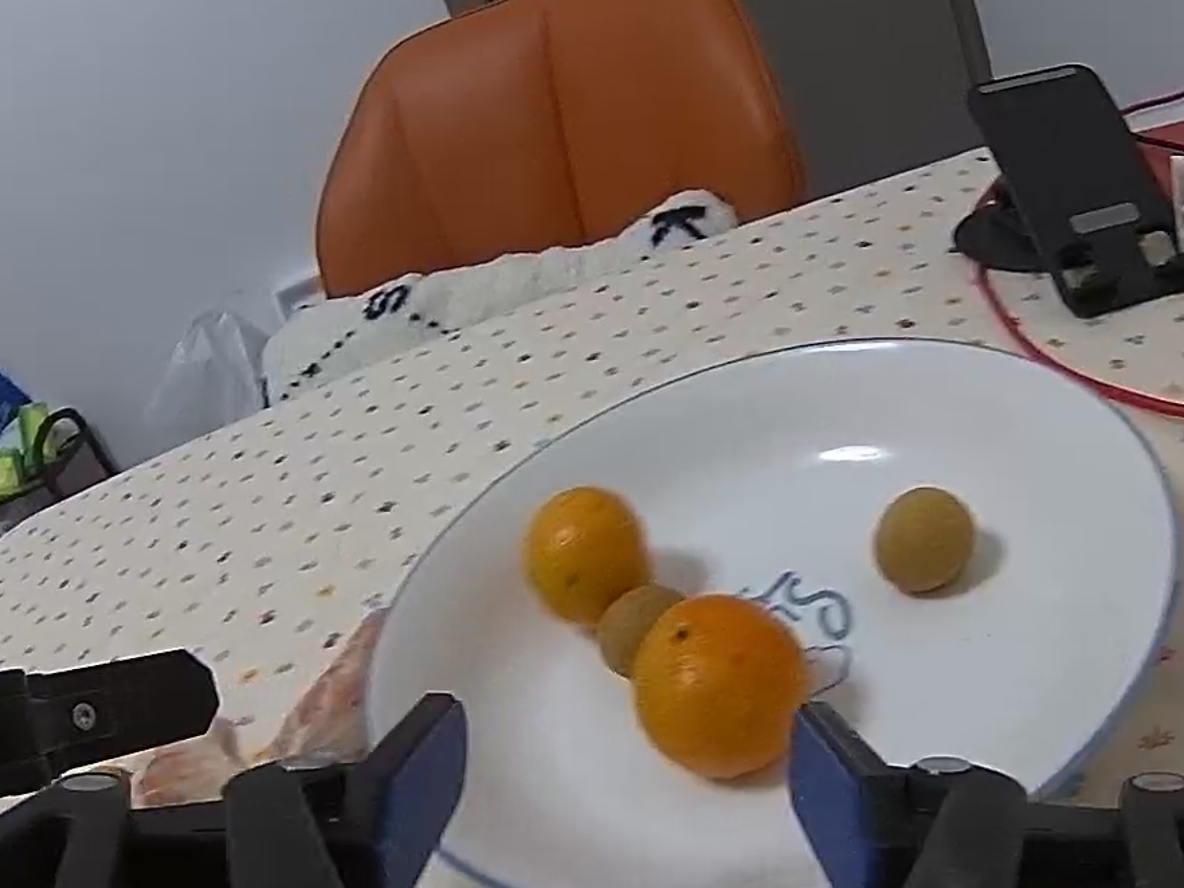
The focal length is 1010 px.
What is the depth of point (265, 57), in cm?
159.1
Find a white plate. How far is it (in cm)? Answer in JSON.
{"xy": [761, 473], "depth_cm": 32.0}
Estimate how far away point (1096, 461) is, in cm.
23.8
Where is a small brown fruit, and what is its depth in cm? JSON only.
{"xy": [925, 534], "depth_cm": 25.1}
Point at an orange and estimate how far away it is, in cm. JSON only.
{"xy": [716, 680], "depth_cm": 21.7}
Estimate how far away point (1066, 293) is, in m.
0.36
